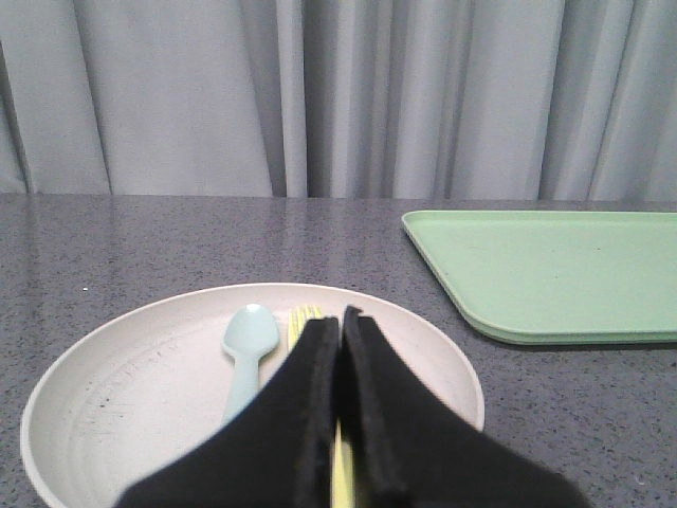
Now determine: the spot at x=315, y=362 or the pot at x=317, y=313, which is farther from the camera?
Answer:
The camera can't see the pot from here.
Please tell me the depth of the cream-white plate at x=128, y=402 as seen from the camera.
Answer:
25.6 cm.
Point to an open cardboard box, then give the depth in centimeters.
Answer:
The camera can't see the open cardboard box from here.
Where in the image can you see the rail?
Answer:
The camera can't see the rail from here.
